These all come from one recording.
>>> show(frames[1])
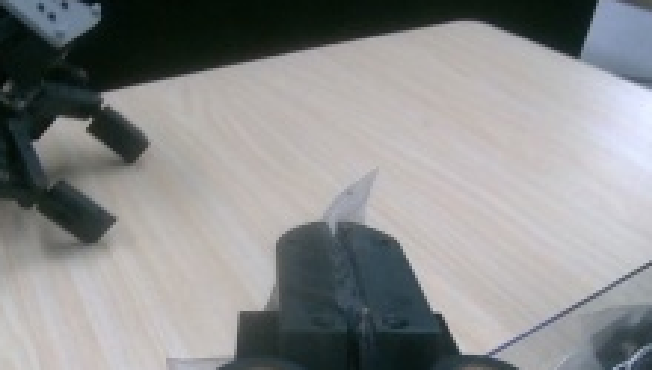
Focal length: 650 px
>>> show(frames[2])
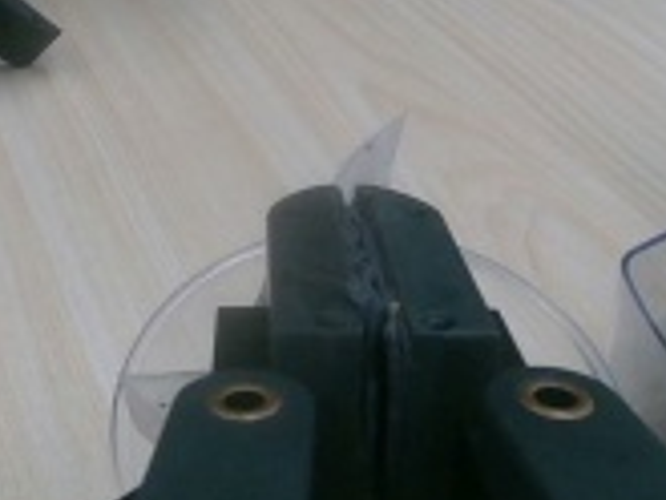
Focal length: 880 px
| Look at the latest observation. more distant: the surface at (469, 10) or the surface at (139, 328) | The surface at (469, 10). |
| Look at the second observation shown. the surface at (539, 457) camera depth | 67 mm. |
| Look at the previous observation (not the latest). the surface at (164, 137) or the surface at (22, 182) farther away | The surface at (164, 137). |
